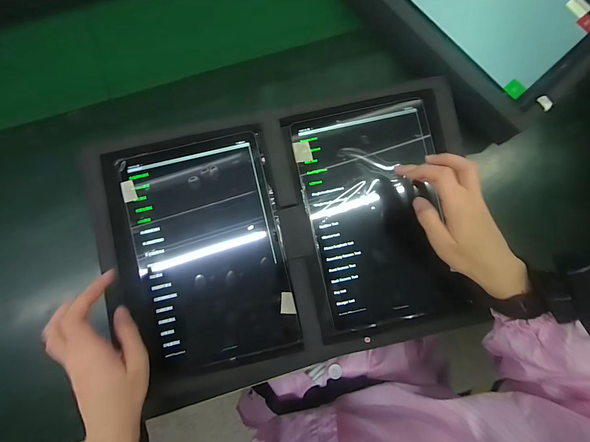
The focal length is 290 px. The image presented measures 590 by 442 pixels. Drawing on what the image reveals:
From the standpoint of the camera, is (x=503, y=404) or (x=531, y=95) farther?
(x=531, y=95)

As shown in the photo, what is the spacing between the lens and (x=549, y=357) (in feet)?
0.853

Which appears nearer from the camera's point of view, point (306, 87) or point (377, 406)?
point (377, 406)

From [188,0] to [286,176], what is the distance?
343 mm

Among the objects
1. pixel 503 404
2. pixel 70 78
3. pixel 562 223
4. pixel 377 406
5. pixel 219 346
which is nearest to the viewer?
pixel 503 404

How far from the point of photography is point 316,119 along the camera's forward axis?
34.8 centimetres

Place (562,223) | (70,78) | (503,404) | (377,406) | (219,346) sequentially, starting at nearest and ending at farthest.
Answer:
(503,404) < (377,406) < (219,346) < (562,223) < (70,78)

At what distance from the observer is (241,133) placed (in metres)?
0.346

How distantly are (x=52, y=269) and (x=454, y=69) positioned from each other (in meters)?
0.952

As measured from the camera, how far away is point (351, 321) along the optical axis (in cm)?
33.8

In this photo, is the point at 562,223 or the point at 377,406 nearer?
the point at 377,406

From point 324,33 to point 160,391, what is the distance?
0.580 metres

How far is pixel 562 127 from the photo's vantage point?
1.242 feet

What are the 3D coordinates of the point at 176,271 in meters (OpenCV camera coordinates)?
(-0.139, 0.059, 0.336)

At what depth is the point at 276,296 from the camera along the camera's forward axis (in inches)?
13.17

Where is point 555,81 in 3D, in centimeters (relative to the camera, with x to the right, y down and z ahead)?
(30.0, -16.0, 32.9)

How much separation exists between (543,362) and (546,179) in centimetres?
26.3

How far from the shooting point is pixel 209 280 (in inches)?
13.22

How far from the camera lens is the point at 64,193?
27.60 inches

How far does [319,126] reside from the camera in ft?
1.144

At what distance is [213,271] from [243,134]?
167mm

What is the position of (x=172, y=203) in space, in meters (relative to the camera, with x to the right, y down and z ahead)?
(-0.146, -0.022, 0.341)

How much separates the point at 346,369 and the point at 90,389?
0.307 meters
